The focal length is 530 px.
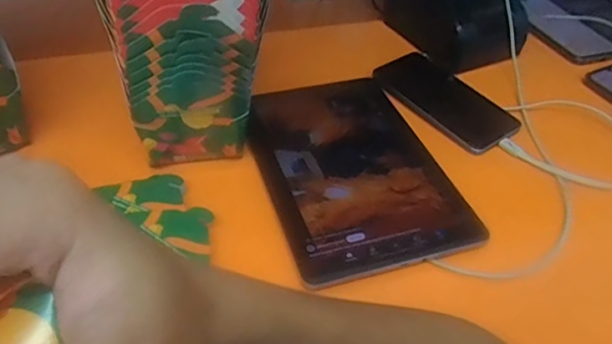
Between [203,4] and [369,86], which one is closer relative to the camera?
[203,4]

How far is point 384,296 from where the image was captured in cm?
41.3

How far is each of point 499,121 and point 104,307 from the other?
1.679ft

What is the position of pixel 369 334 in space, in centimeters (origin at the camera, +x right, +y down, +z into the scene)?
(2.8, 7.3, 24.0)

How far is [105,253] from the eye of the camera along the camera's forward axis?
0.434 feet

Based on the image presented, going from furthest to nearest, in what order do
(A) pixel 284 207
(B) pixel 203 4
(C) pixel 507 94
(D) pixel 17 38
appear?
(D) pixel 17 38, (C) pixel 507 94, (A) pixel 284 207, (B) pixel 203 4

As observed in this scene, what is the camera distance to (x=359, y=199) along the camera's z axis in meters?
0.467

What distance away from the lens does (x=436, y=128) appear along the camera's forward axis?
556 millimetres

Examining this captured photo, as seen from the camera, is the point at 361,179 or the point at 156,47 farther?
the point at 361,179

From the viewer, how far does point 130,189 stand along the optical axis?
1.521 ft

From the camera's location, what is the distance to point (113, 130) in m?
0.526

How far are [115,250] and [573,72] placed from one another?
0.646 metres

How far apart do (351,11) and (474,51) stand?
0.241 metres

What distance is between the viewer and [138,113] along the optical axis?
436 mm

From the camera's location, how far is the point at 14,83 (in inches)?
18.21

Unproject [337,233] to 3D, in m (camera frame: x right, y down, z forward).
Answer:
(0.026, 0.051, 0.440)

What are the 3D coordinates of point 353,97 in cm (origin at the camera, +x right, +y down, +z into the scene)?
(5.0, -8.0, 57.1)

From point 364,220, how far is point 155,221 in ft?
0.566

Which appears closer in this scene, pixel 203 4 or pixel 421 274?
pixel 203 4

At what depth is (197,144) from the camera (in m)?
0.480

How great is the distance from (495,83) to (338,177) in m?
0.228

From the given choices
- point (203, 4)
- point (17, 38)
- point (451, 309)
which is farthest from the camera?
point (17, 38)

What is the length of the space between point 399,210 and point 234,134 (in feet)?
0.533
